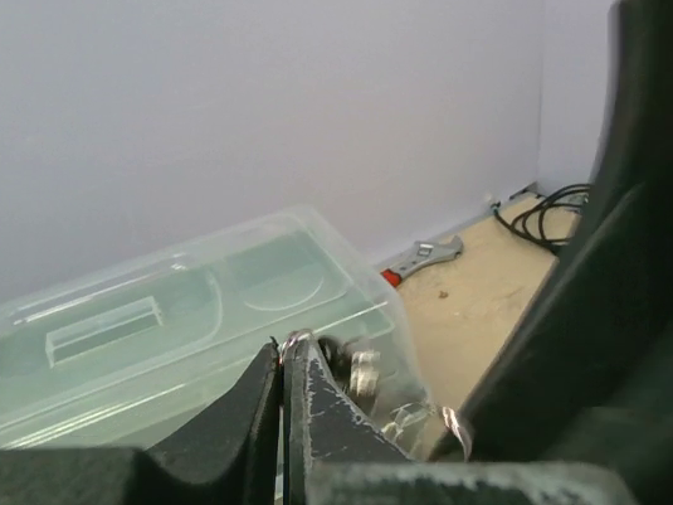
Of the pair pixel x=500, y=294 and pixel x=384, y=330, the one farther out is pixel x=500, y=294.
Along the camera's viewing axis, pixel x=469, y=300 is 0.690 m out.
As the crow flies, pixel x=500, y=294 to pixel x=69, y=365 is 0.510 m.
